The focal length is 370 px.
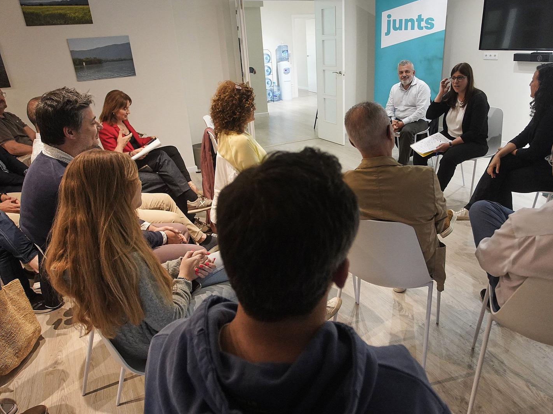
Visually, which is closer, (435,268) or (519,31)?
(435,268)

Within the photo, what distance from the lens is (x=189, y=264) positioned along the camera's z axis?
1645 millimetres

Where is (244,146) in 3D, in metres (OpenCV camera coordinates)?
(-0.20, -0.41, 2.55)

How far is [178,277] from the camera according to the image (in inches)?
65.1

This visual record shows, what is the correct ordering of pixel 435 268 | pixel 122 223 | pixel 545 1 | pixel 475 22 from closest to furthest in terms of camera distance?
pixel 122 223 < pixel 435 268 < pixel 545 1 < pixel 475 22

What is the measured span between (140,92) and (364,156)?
3.75 m

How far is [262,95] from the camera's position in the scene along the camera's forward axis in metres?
8.70

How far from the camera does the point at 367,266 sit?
68.2 inches

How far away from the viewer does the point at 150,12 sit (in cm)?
452

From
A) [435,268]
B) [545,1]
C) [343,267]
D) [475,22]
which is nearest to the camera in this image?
[343,267]

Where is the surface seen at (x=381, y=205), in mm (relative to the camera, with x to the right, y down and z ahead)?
(489, -8, 1698)

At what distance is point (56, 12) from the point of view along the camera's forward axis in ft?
13.4

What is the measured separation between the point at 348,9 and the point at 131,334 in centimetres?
600

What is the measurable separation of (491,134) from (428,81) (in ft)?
7.51

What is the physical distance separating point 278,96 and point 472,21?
254 inches

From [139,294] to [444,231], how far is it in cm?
142

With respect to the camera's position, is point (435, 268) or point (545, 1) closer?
point (435, 268)

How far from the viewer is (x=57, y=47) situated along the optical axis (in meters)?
4.21

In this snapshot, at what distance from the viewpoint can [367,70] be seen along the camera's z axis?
6465 millimetres

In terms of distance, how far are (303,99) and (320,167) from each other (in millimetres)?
11208

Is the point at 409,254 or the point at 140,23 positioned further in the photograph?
the point at 140,23

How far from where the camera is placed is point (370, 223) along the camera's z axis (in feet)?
5.13

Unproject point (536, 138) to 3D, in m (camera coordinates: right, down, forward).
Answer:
(1.96, -0.52, 2.65)
